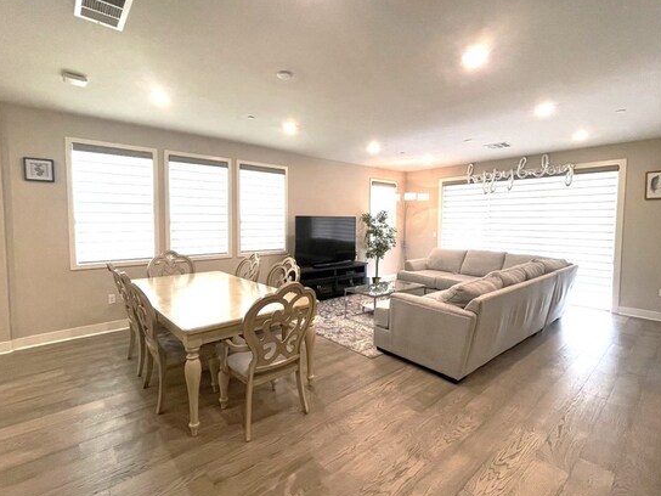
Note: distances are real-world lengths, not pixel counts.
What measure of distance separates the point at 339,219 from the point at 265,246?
4.99 ft

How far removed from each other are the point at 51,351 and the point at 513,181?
23.8 feet

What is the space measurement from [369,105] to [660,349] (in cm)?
417

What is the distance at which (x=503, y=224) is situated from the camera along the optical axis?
610 cm

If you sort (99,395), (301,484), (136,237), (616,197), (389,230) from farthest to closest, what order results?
(389,230) → (616,197) → (136,237) → (99,395) → (301,484)

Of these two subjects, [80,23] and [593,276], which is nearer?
[80,23]

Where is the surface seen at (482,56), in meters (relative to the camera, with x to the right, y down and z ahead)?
(1.09, -1.38, 2.22)

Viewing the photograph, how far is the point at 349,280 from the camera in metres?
5.90

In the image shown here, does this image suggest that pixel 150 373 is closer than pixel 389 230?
Yes

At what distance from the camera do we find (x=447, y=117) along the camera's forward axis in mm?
3577

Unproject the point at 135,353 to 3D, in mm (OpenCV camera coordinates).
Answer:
(-2072, 1107, 3321)

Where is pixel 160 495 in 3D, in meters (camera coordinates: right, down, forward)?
(-0.88, 1.28, 1.66)

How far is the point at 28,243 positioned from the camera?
11.0ft

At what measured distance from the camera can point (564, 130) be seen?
4.11 m

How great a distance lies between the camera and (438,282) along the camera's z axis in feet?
17.6

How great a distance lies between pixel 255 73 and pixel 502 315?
3.09 m

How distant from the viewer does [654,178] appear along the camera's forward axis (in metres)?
4.47

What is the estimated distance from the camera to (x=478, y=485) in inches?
69.5

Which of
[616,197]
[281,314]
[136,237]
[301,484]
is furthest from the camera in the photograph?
[616,197]

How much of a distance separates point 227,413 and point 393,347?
1703 millimetres

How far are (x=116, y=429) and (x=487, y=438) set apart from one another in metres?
2.50

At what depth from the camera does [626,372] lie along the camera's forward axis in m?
3.03
